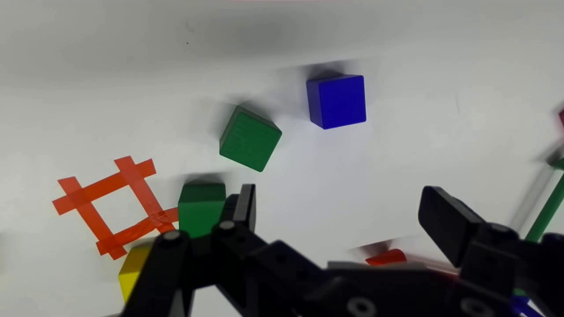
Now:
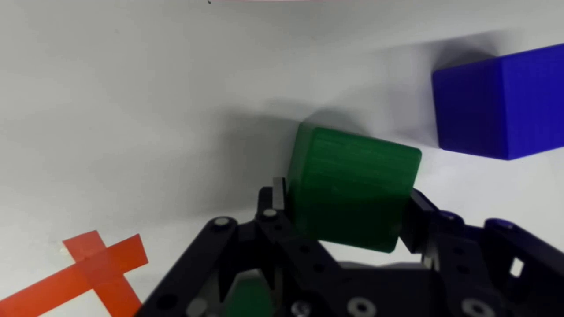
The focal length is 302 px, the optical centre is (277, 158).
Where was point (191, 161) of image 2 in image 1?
[178, 123]
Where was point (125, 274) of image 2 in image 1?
[144, 178]
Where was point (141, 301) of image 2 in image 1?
[153, 192]
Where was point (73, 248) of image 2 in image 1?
[118, 163]
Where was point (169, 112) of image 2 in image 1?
[167, 97]
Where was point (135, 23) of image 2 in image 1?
[150, 52]
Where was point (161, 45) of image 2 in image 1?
[163, 63]
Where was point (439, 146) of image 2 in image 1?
[309, 119]
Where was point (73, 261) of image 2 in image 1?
[118, 170]
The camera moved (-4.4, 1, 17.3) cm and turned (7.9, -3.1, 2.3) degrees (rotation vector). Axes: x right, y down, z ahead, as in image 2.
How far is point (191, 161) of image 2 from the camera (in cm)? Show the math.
Match in image 1: (178, 123)
Lens distortion: small
Without the rotation = (178, 123) rotated by (-7.9, 3.1, -2.3) degrees = (196, 169)
Disparity in y = 169 - 161 = 8 px, too small to triangulate
Estimated depth: about 17.0 cm
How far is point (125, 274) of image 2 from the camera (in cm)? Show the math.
Match in image 1: (144, 178)
Lens distortion: small
Without the rotation = (144, 178) rotated by (-7.9, 3.1, -2.3) degrees = (162, 225)
Disparity in y = 225 - 274 = -49 px
Pixels from centre = 225 - 158 = 67 px
Depth = (focal length * move down - pixels from centre * move ahead) / disparity = (302 * 1 - 67 * 17.3) / (-49) = (302 - 1159.1) / (-49) = -857.1 / (-49) = 17.5 cm
